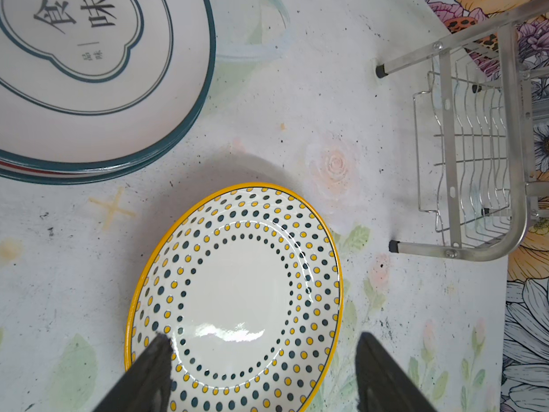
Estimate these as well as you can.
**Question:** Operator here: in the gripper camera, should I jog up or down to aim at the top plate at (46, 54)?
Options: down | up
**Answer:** up

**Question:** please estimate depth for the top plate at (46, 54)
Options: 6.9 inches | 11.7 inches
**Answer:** 6.9 inches

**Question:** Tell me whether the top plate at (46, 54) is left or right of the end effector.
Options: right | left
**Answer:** left

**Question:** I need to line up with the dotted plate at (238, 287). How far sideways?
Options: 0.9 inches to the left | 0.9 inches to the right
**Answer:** 0.9 inches to the left

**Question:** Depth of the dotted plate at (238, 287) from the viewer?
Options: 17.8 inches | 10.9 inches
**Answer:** 10.9 inches

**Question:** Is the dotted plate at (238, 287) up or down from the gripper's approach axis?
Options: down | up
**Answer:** down

